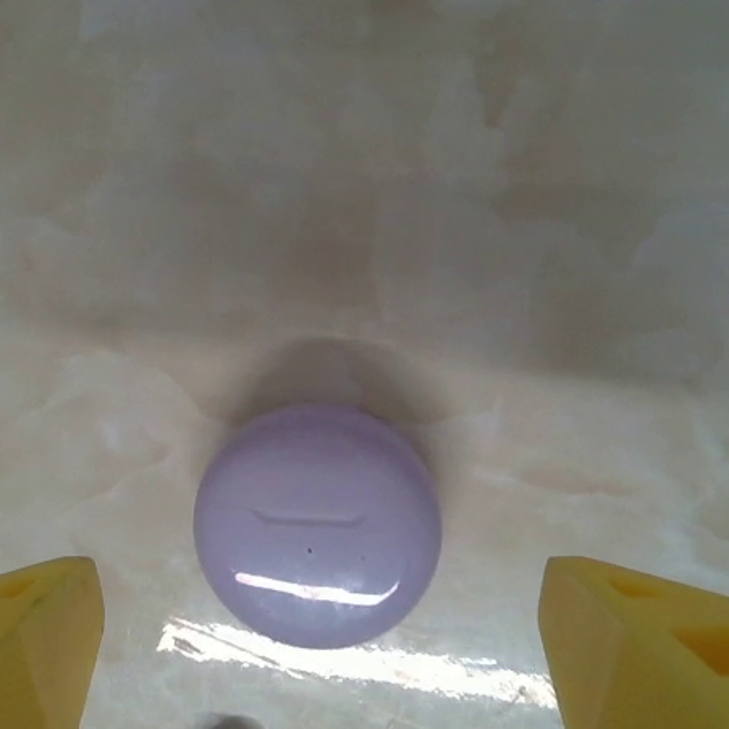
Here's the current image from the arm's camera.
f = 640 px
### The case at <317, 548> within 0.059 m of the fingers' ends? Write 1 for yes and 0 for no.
1

